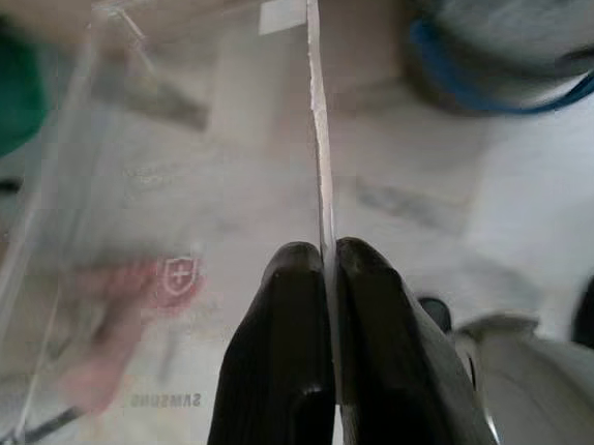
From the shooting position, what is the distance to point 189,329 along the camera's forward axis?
125 millimetres

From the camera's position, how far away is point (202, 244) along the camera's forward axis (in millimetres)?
135

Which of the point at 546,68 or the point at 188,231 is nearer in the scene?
the point at 188,231

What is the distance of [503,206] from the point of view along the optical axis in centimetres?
60.3

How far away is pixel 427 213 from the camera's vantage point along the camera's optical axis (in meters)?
0.626

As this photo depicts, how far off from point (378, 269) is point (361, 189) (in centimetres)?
58.0

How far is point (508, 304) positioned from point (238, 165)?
1.886ft

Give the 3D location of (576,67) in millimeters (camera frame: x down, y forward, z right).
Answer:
(-131, 359, 236)

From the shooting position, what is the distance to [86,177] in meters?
0.162

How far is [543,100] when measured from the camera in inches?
17.41

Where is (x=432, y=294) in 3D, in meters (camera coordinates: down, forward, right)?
(0.106, 0.621, 0.198)

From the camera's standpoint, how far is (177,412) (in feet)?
0.381

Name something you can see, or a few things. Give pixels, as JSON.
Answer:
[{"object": "clear plastic wrapper", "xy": [167, 235]}]

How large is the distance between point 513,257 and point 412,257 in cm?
13.9

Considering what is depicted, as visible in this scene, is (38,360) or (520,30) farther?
(520,30)

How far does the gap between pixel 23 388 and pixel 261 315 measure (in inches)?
4.30

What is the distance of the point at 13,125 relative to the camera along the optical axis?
0.871 metres
